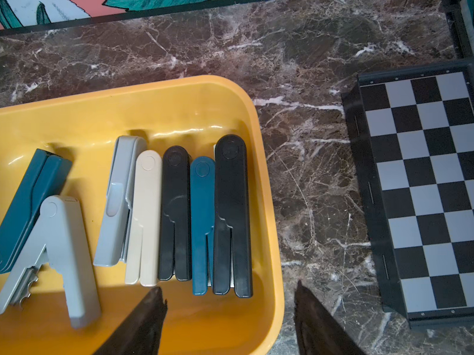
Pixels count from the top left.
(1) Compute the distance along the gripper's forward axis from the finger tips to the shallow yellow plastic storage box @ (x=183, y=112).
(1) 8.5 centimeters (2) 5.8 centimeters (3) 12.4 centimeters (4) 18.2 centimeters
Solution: 4
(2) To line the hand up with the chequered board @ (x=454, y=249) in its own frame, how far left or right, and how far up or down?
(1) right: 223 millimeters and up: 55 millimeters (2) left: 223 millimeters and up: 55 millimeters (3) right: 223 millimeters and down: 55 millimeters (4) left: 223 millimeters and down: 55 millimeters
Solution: 3
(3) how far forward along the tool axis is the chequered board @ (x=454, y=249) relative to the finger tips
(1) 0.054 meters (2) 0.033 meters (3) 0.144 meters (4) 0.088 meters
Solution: 4
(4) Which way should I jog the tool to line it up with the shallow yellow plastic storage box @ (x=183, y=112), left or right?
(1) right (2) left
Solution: 2
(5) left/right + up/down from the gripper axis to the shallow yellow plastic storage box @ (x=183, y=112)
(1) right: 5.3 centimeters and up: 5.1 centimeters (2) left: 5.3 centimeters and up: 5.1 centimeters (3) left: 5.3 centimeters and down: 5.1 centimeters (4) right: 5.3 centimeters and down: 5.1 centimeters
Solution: 2
